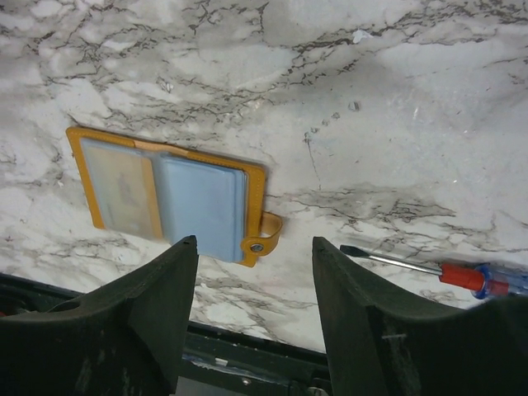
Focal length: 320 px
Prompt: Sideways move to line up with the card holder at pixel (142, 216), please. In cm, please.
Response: left 10.1 cm

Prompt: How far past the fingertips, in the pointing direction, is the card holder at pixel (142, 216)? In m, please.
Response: 0.088 m

